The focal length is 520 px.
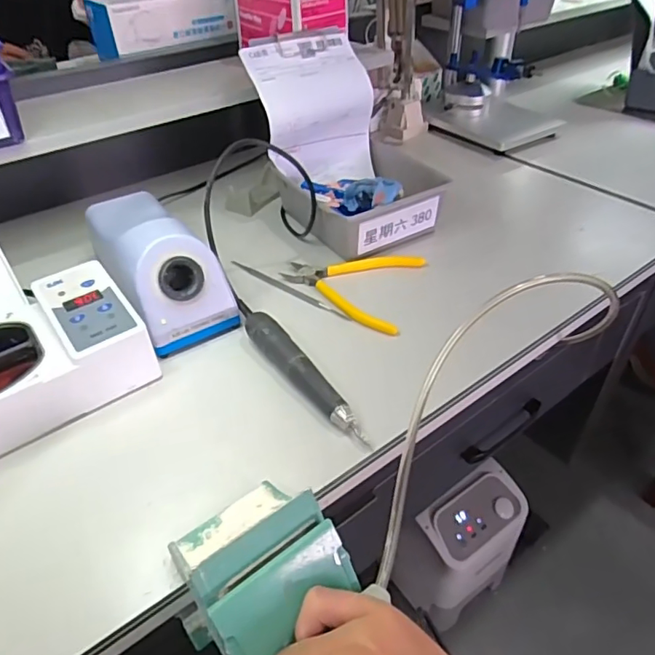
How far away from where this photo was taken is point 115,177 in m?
0.771

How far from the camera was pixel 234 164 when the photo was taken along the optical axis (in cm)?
74.7

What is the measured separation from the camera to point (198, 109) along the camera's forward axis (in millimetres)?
620

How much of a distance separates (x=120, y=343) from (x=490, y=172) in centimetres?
62.0

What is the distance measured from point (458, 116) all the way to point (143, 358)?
2.353 feet

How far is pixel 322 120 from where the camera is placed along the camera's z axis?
0.634 m

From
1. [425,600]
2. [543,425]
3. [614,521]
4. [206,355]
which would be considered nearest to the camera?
[206,355]

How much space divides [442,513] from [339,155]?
2.076 feet

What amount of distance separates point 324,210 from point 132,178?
0.379m

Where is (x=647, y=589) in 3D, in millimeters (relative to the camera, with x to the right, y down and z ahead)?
(760, 622, 1244)

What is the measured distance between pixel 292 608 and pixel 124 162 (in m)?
0.695

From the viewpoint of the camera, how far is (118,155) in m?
0.763

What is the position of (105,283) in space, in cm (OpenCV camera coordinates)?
(-19.3, -3.8, 45.7)

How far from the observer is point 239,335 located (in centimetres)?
50.1

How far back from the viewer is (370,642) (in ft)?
0.786

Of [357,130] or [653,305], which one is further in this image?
[653,305]

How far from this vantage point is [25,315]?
447mm

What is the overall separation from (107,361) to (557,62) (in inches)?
53.71

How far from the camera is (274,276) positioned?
563 mm

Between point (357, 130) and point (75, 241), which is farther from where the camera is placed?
point (357, 130)

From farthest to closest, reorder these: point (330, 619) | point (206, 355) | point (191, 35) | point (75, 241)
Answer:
1. point (191, 35)
2. point (75, 241)
3. point (206, 355)
4. point (330, 619)

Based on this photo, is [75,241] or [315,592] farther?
[75,241]

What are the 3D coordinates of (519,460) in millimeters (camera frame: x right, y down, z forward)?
(471, 327, 1287)
